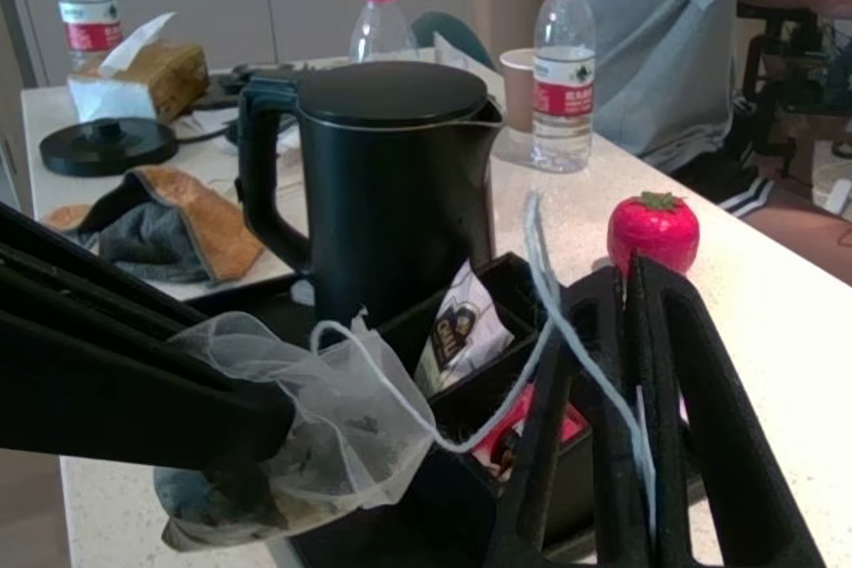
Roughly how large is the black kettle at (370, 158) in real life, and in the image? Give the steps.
Real size ≈ 16.5 cm
Opposite edges: (367, 311), (372, 63)
Size in the image = √((372 - 367)² + (311 - 63)²) = 248 px
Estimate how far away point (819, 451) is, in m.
0.538
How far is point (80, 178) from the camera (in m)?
0.885
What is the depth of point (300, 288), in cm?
65.7
